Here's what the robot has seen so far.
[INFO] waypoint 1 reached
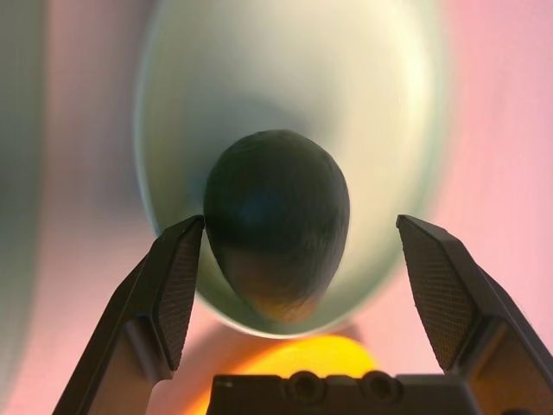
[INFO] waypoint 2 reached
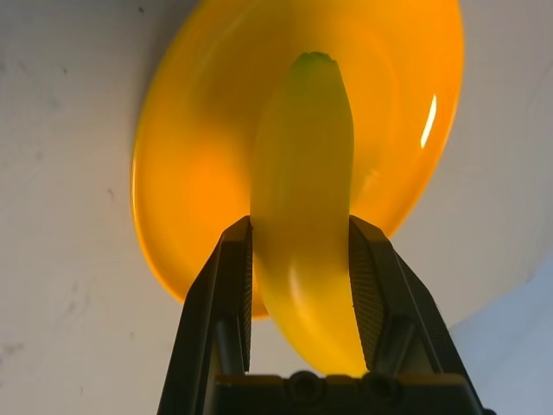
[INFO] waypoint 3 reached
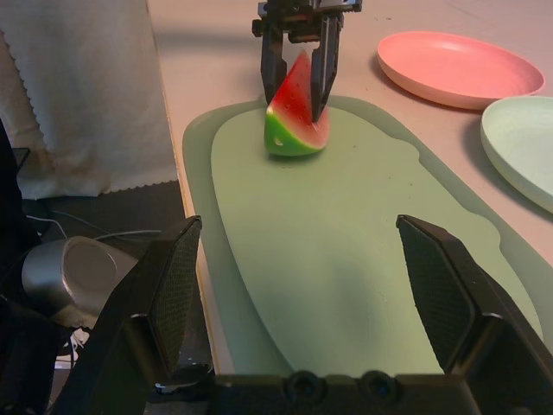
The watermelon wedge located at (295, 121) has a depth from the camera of 0.272 metres.
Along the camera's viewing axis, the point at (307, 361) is 0.182 metres out.
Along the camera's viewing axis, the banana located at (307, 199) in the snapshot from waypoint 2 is 0.110 metres out.
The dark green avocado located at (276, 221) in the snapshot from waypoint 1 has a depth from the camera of 0.106 metres.
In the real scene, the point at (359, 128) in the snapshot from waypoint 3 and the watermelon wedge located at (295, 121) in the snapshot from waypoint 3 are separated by 0.097 metres, point to point.
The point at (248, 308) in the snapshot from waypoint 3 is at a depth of 0.202 metres.
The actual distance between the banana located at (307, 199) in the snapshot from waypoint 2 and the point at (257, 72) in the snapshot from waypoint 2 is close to 0.064 metres.
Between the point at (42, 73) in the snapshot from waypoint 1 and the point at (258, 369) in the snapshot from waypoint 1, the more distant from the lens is the point at (258, 369) in the snapshot from waypoint 1.
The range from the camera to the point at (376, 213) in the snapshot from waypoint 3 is 0.262 metres.
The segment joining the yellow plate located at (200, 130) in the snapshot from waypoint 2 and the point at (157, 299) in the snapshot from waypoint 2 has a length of 0.095 metres.
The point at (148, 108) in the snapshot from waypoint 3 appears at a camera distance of 1.060 metres.
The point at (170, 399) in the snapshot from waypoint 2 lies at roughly 0.062 metres from the camera.
